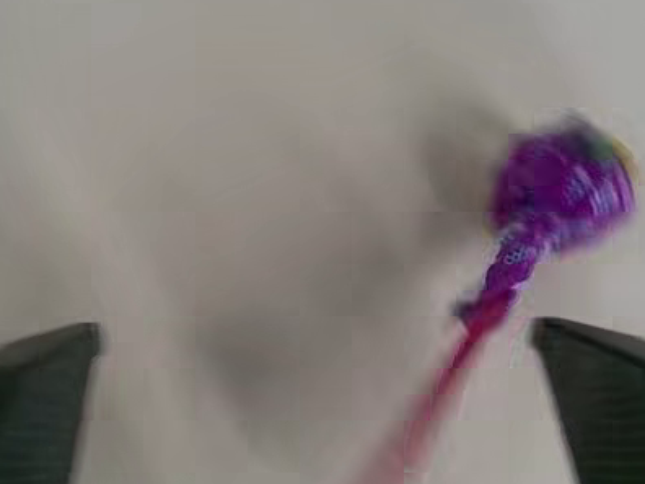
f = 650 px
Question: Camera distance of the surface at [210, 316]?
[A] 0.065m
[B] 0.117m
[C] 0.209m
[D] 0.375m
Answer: B

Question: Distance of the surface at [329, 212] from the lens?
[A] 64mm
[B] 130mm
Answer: B

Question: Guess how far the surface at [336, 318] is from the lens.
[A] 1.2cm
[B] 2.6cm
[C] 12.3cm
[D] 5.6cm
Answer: C

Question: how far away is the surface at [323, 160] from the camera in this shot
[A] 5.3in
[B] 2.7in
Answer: A

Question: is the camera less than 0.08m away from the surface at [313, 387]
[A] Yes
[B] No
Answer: B

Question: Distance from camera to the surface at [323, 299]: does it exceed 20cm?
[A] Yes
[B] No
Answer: B

